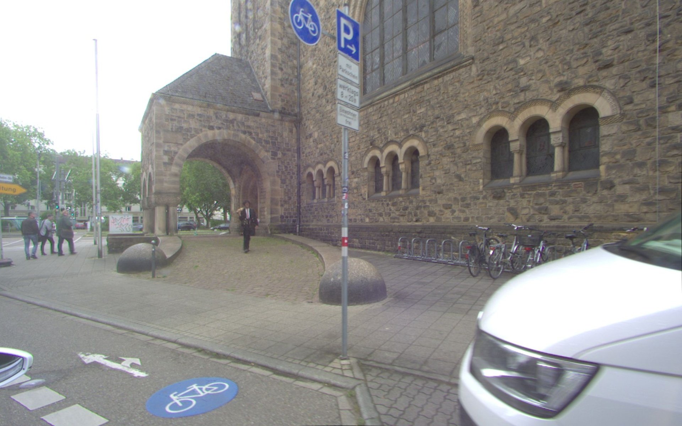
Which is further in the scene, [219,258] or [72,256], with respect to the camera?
[72,256]

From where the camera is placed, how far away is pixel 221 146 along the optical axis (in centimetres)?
1960

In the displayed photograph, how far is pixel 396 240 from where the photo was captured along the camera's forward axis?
12790mm

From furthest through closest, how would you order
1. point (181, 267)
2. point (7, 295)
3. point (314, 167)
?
point (314, 167) → point (181, 267) → point (7, 295)

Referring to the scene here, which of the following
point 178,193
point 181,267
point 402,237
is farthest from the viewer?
point 178,193

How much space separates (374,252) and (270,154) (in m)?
8.45

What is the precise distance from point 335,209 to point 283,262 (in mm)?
6021

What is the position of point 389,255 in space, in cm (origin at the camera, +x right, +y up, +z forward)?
(175, -125, 1273)

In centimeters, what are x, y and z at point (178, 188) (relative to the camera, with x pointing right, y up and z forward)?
(-746, 136, 1594)

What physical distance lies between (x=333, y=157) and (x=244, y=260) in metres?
7.30

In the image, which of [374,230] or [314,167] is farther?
[314,167]

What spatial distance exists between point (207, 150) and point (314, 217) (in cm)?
820

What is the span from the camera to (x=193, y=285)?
8.04 meters

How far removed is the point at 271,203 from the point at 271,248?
4718mm

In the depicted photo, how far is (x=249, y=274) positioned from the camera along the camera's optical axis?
30.0 ft

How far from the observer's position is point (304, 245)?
14.1 meters

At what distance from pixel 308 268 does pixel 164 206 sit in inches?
373

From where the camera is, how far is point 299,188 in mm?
19214

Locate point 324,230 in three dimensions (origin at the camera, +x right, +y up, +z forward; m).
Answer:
(-0.80, -0.54, 16.91)

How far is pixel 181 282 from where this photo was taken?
8424 mm

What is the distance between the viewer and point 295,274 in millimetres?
8923

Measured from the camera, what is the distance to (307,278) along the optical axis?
333 inches
